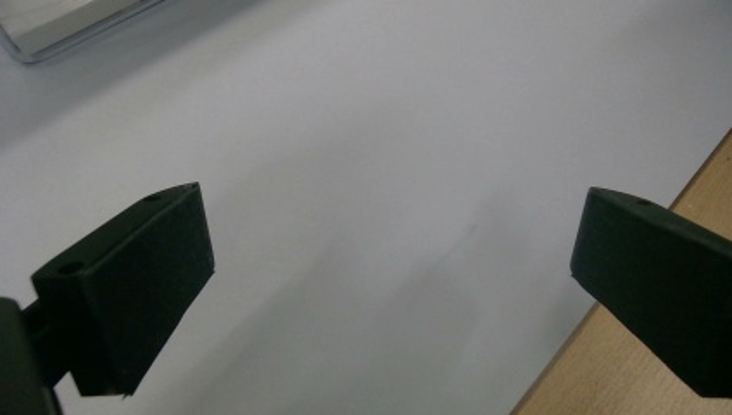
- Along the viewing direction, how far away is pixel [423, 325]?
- approximately 121mm
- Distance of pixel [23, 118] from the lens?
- approximately 167mm
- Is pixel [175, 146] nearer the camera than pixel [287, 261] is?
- nope
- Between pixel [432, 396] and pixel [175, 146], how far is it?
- approximately 138mm
